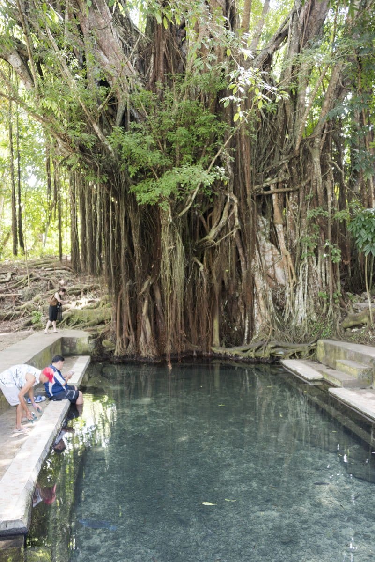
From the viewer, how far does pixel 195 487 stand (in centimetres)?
336

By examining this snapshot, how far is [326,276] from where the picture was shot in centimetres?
810

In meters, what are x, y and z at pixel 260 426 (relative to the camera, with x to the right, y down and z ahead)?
(0.72, 1.43, 4.73)

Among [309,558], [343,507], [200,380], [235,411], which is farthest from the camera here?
[200,380]

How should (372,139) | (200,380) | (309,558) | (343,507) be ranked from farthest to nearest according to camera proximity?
(372,139) → (200,380) → (343,507) → (309,558)

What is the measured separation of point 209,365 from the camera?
799 cm

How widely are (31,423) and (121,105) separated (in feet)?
17.4

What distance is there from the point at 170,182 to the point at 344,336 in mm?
3606

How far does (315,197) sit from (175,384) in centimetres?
405

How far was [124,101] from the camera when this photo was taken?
750cm

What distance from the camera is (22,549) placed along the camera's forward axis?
8.13 feet

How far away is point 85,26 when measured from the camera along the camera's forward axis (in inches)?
296

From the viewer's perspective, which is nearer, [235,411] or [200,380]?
[235,411]

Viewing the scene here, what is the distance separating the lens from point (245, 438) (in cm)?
439

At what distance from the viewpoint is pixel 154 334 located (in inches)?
339

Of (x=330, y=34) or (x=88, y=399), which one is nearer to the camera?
(x=88, y=399)

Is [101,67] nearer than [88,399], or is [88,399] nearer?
[88,399]

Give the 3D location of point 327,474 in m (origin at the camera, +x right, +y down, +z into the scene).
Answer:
(1.03, 1.43, 3.54)

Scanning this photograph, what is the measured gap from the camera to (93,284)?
11477 mm

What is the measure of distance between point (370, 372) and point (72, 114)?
207 inches

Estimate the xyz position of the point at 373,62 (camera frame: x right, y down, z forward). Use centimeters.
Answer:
(271, -318, 698)

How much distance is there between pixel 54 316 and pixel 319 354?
4790mm

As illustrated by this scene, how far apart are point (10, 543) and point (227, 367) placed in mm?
5551
